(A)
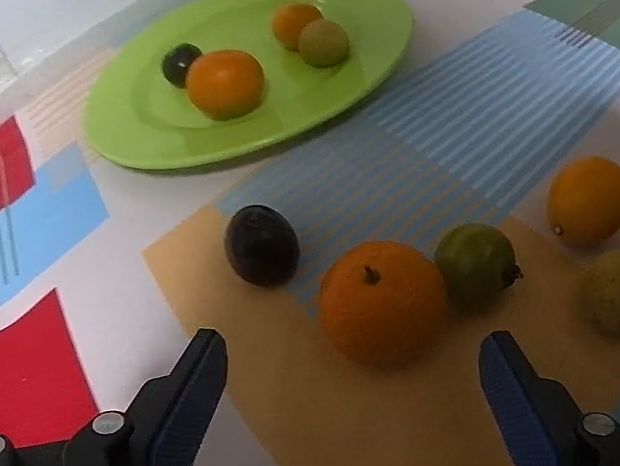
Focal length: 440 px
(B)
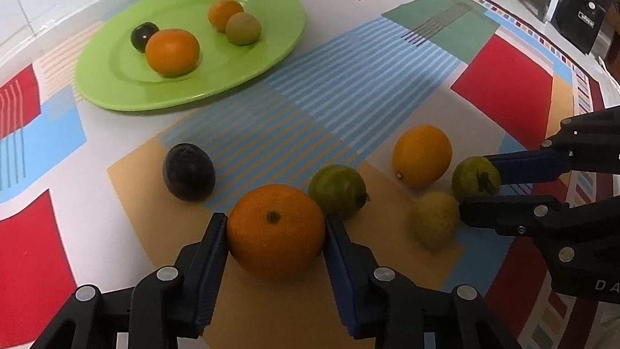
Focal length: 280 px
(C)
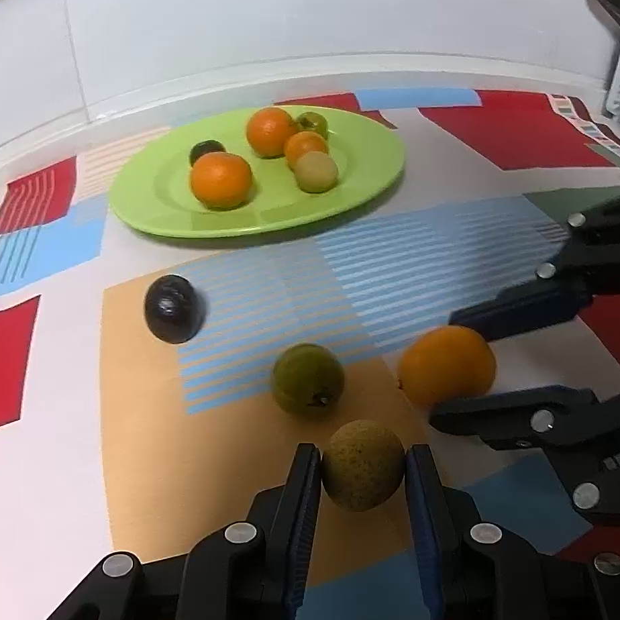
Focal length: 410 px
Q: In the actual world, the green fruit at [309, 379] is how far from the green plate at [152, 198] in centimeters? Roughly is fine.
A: 19 cm
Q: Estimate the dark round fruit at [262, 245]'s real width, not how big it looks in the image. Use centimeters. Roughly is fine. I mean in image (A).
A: 3 cm
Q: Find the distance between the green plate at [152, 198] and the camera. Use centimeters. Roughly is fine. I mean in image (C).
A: 24 cm
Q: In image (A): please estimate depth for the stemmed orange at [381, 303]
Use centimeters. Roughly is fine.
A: 12 cm
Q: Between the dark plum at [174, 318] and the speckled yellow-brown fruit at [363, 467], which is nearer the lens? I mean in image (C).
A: The speckled yellow-brown fruit
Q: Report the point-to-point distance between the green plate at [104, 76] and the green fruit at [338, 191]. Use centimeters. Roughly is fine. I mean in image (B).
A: 20 cm
